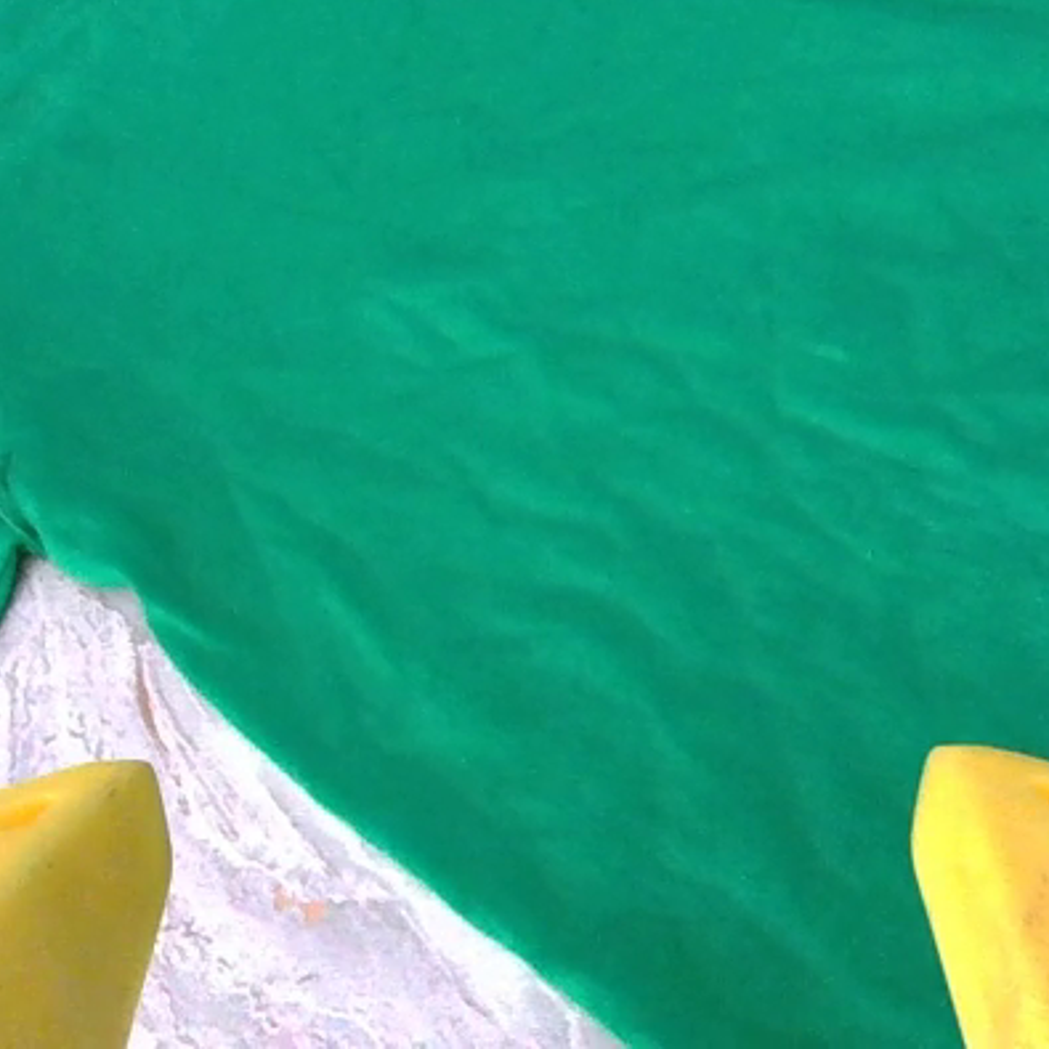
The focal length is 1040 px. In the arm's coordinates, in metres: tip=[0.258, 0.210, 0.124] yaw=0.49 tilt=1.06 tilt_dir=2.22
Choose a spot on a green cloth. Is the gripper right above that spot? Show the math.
Green cloth: at (675, 304)
Where the gripper would land: (704, 947)
Error right in the image ≈ 0.008 m, ignoring height (the point only appears left of the landing spot because of the viewpoint)
Error up in the image ≈ 0.134 m
Image right, in the arm's axes = (cos(yaw), sin(yaw)) = (cos(0.49), sin(0.49)) = (0.882, 0.471)
Image up, in the arm's axes = (-sin(yaw), cos(yaw)) = (-0.471, 0.882)
Move = error right * image right + error up * image up = 0.008 * (0.882, 0.471) + 0.134 * (-0.471, 0.882) = (-0.056, 0.122) m
Goal = tip + move = (0.258, 0.210) + (-0.056, 0.122) = (0.202, 0.332) m
Distance to move = sqrt((-0.056)^2 + 0.122^2) = 0.134 m
Lined up (within 0.02 m)? 0.134 >= 0.02, so no
